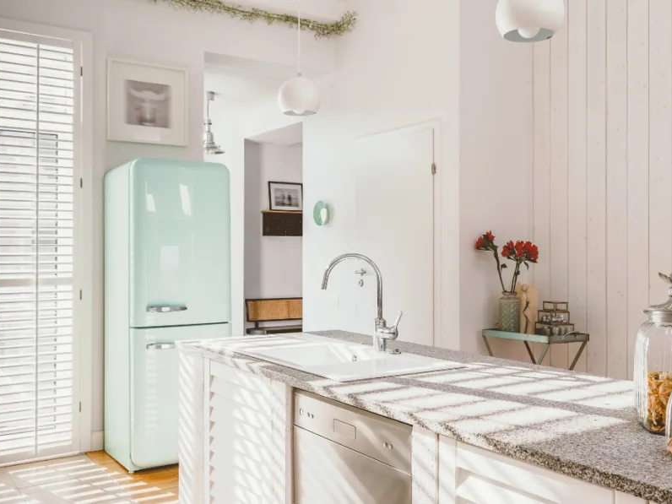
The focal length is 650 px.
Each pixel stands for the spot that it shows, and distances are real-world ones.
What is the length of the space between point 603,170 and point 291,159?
4.28 m

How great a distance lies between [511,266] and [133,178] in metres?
2.38

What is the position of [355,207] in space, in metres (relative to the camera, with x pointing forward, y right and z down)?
(4.92, 0.15, -0.34)

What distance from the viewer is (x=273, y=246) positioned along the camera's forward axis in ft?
24.4

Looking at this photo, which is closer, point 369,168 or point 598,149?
point 598,149

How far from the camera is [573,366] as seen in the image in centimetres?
389

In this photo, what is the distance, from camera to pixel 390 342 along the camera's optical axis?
110 inches

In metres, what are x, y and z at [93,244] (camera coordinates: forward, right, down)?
(4.02, -1.48, -0.05)

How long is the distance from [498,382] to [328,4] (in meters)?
3.80

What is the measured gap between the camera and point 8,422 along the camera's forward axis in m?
3.69

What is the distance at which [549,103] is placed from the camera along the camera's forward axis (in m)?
4.16

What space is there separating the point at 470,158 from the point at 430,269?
2.46 ft

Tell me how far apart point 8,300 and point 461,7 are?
10.4ft

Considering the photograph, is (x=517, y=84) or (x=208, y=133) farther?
(x=208, y=133)

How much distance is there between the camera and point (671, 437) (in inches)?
45.9

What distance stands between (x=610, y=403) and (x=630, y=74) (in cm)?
271

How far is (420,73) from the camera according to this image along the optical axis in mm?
4299

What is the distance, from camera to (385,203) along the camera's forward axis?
459 cm

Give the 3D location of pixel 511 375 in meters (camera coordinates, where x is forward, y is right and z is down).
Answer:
(1.98, 0.54, 0.38)

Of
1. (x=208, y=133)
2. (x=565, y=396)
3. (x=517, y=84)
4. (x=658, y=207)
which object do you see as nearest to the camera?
(x=565, y=396)

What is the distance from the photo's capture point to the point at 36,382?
3757 mm

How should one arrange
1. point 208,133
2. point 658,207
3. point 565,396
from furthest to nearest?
point 208,133
point 658,207
point 565,396

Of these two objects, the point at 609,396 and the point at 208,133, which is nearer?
the point at 609,396
